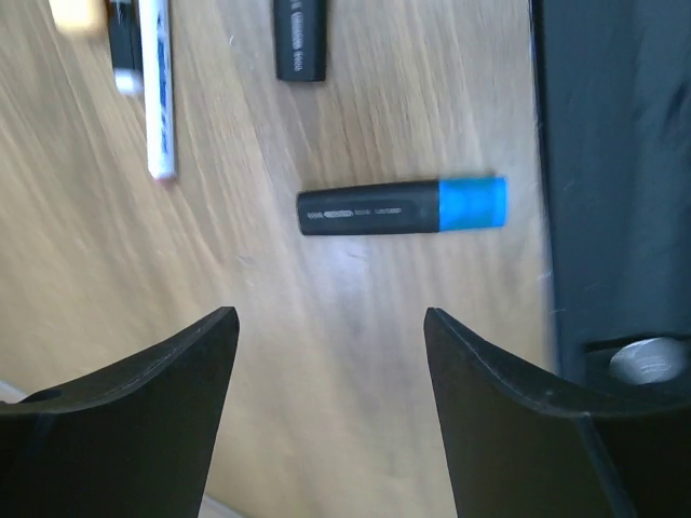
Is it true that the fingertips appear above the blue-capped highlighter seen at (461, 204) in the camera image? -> No.
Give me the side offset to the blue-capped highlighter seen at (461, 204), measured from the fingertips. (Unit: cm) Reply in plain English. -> The lateral move that lines the hand up with the blue-capped highlighter is 6.2 cm right.
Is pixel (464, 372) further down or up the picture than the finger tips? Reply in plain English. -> Pixel (464, 372) is further down in the picture.
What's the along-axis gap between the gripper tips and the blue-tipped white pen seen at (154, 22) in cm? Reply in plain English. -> Projected onto the approach axis, the distance from the fingertips to the blue-tipped white pen seen at (154, 22) comes to 13.1 cm.
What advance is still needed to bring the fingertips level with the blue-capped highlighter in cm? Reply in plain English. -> The along-axis distance from the fingertips to the blue-capped highlighter works out to 7.4 cm.
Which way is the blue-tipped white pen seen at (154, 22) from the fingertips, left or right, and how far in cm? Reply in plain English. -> With respect to the gripper tips, the lateral displacement of the blue-tipped white pen seen at (154, 22) is 8.4 cm left.
